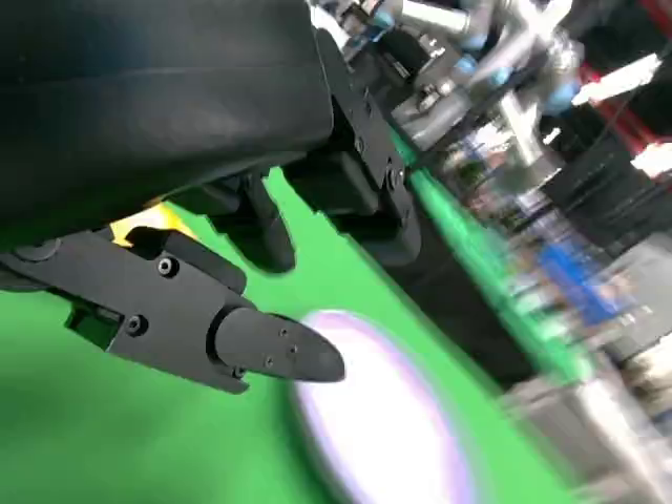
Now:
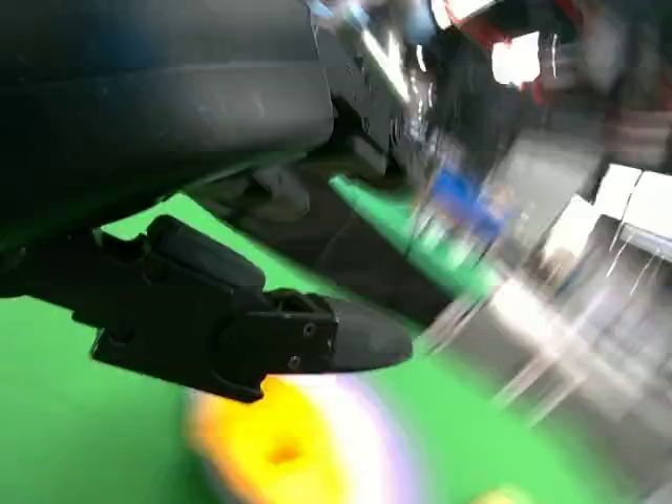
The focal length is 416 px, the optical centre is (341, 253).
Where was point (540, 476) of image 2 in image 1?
out of view
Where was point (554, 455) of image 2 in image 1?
out of view
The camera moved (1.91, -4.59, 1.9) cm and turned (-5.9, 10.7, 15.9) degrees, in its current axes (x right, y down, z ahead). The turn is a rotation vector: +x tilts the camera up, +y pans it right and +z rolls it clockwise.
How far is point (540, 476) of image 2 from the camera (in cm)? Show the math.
Match in image 1: out of view, so can't triangulate
Depth: about 53.2 cm
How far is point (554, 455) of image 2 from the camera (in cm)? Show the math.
Match in image 1: out of view, so can't triangulate
Depth: about 61.6 cm
